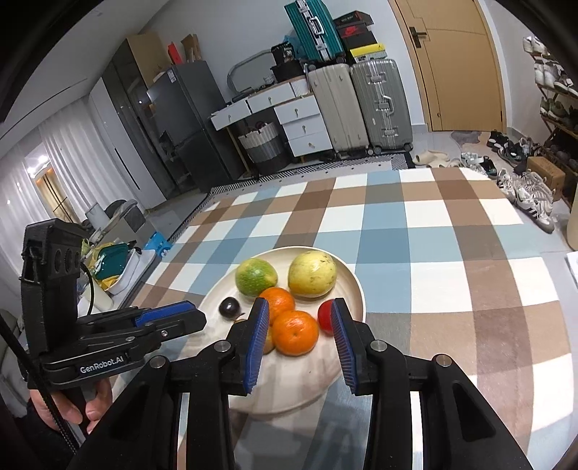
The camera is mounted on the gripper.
estimated 3D distance, the spot at pixel (302, 94) to the spot at pixel (490, 246) = 198 centimeters
d(the spot at pixel (142, 93), the spot at pixel (356, 329)) = 365 centimeters
the spot at pixel (391, 342) depth = 18 centimeters
the spot at pixel (212, 75) camera range = 203 centimeters
